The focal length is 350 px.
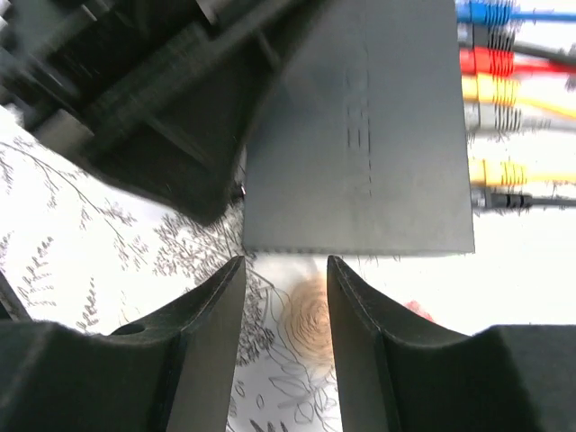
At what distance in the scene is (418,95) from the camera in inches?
6.45

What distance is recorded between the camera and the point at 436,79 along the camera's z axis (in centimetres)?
16.5

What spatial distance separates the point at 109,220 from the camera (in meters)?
0.174

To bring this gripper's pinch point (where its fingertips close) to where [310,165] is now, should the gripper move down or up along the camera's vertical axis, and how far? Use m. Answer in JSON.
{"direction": "up", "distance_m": 0.043}

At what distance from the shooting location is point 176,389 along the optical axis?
6.1cm

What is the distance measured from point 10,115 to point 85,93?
15.2cm

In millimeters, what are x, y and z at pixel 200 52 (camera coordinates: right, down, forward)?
(-22, -41, 86)

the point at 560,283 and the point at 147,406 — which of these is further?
the point at 560,283

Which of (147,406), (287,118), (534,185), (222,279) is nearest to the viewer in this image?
(147,406)

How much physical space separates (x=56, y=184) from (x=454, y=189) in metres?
0.192

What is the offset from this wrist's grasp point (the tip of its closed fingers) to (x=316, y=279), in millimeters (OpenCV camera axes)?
(15, 10, 22)

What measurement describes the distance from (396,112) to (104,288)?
16.0 cm

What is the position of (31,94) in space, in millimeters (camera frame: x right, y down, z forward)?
(-53, -26, 72)

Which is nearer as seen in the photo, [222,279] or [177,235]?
[222,279]

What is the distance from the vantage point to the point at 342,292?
0.349 feet

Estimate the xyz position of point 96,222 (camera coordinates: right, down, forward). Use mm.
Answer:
(-95, 1, 174)

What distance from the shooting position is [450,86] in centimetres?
16.5

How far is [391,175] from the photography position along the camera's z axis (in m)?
0.155

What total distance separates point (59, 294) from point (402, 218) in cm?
16.3

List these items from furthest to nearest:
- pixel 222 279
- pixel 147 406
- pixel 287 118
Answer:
pixel 287 118
pixel 222 279
pixel 147 406

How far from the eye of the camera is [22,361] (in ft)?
0.106

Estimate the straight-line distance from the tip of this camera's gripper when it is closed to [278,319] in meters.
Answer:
0.033

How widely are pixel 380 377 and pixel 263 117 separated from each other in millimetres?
127

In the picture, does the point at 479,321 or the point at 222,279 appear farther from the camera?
the point at 479,321

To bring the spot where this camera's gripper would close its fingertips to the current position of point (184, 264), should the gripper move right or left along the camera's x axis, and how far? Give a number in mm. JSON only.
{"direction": "left", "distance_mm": 49}

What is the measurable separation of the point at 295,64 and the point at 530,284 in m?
0.157

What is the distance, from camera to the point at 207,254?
0.172 metres
